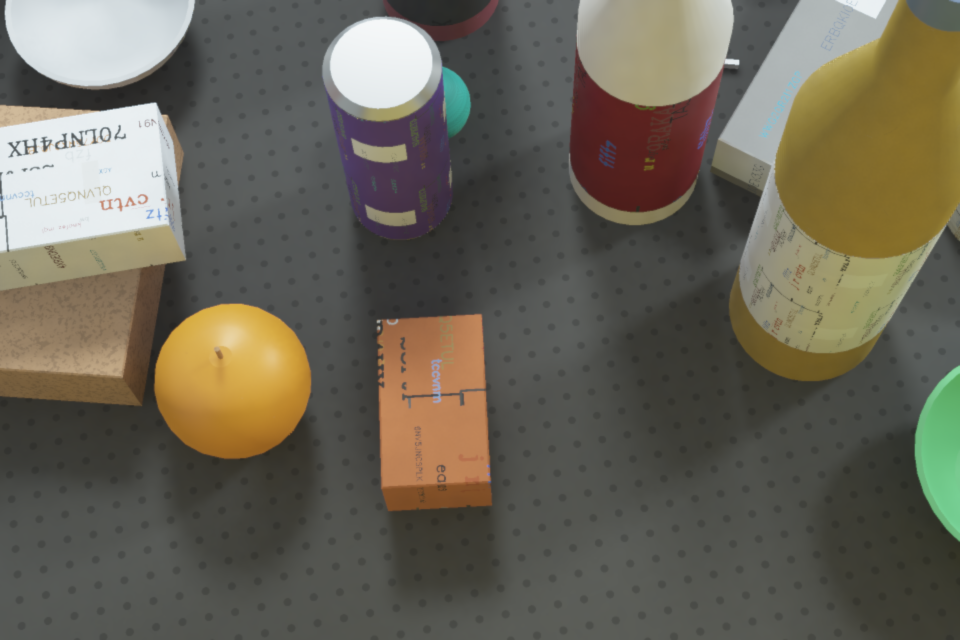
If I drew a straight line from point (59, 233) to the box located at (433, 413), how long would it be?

191 mm

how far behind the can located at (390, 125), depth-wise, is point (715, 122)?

138 mm

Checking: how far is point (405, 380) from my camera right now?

736 mm

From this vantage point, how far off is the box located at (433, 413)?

729 mm

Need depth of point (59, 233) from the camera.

721 mm

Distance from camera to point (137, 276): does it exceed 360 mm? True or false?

true

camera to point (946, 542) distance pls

744 mm

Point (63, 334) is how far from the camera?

747 mm

